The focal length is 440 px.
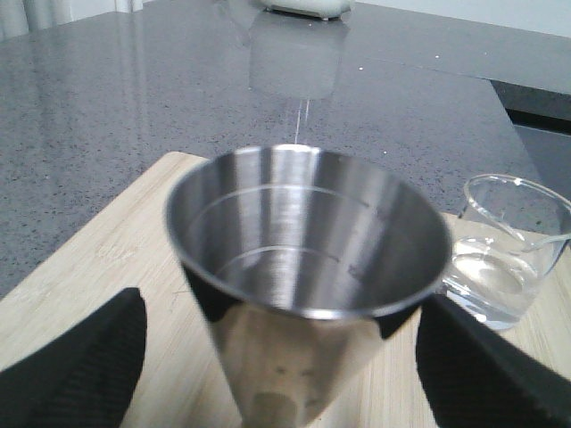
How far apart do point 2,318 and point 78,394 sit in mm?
134

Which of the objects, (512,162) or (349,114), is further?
(349,114)

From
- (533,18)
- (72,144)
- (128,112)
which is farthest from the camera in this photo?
(533,18)

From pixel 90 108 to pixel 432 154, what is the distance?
31.7 cm

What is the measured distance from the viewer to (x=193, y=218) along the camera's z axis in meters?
0.112

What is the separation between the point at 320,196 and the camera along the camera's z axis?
0.134 m

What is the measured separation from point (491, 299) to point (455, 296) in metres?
0.017

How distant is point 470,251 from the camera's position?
224mm

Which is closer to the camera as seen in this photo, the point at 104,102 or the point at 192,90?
the point at 104,102

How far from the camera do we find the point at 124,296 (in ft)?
0.329

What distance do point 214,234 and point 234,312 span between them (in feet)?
0.138

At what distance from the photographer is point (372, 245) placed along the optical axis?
128 millimetres

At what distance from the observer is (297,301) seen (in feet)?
0.467

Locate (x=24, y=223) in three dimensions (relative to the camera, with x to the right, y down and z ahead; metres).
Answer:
(-0.150, 0.015, 0.254)

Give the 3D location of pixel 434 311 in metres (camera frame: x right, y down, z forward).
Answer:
(0.035, 0.028, 0.106)

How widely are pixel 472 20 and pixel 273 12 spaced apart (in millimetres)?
570

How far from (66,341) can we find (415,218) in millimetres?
84

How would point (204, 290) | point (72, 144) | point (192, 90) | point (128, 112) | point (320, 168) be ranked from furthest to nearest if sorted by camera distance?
point (192, 90) > point (128, 112) > point (72, 144) > point (320, 168) > point (204, 290)

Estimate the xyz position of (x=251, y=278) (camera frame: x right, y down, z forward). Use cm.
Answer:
(-1.1, 2.6, 13.8)

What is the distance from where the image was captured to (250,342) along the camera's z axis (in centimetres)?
9.0

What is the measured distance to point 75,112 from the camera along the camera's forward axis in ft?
1.269

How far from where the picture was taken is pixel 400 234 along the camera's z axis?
120 millimetres

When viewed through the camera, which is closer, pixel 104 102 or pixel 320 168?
pixel 320 168
